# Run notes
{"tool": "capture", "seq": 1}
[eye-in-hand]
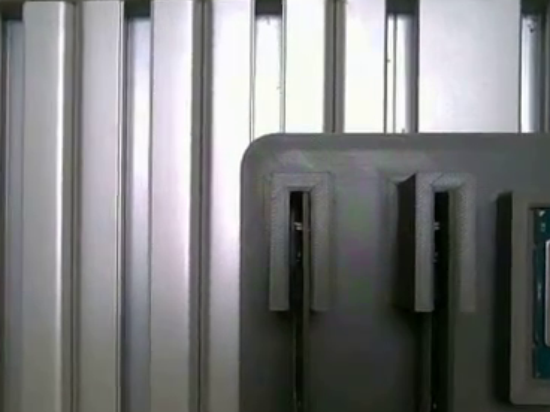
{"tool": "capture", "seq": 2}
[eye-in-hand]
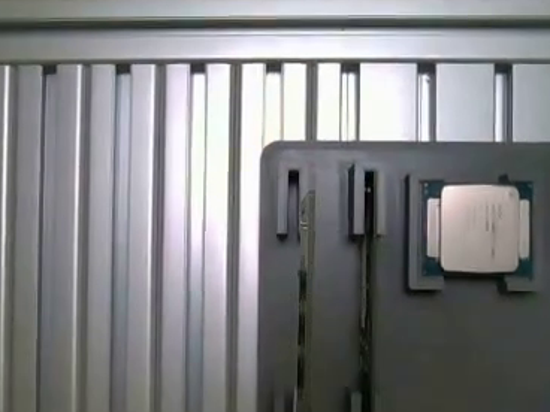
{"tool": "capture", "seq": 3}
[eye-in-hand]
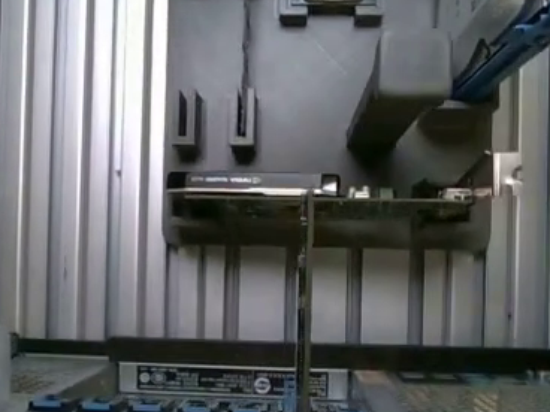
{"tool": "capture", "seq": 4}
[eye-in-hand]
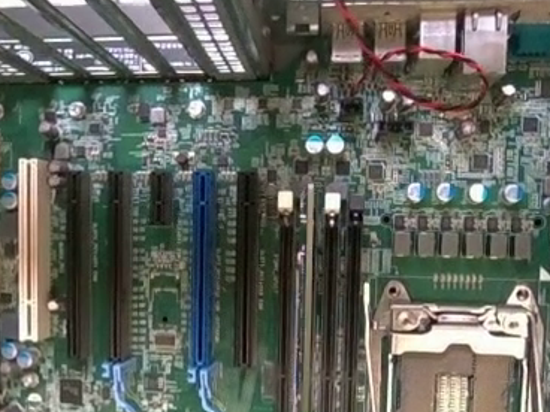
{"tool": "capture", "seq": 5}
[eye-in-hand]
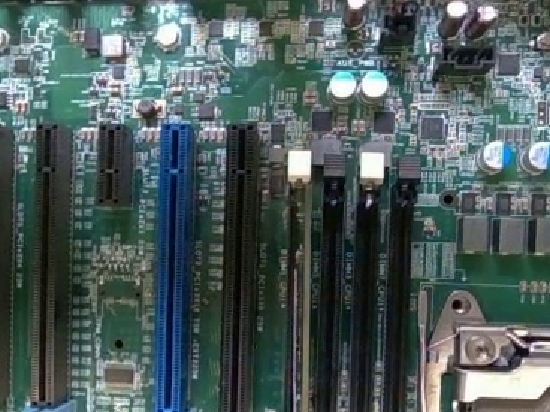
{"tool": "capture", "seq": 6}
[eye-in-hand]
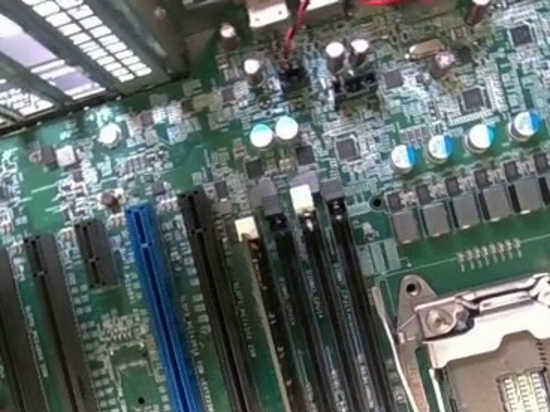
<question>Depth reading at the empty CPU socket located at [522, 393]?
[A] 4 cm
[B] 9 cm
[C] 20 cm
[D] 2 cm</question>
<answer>[C] 20 cm</answer>
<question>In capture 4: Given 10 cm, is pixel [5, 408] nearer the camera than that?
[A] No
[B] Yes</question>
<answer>[A] No</answer>
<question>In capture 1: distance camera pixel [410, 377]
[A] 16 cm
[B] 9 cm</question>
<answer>[A] 16 cm</answer>
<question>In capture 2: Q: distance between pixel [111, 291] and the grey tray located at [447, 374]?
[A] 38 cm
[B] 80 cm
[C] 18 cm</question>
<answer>[C] 18 cm</answer>
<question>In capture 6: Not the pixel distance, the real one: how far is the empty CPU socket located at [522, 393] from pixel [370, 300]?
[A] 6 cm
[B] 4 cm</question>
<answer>[A] 6 cm</answer>
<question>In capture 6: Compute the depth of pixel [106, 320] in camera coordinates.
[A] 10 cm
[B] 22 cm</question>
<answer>[B] 22 cm</answer>
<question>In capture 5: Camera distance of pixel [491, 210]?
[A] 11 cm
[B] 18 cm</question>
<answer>[B] 18 cm</answer>
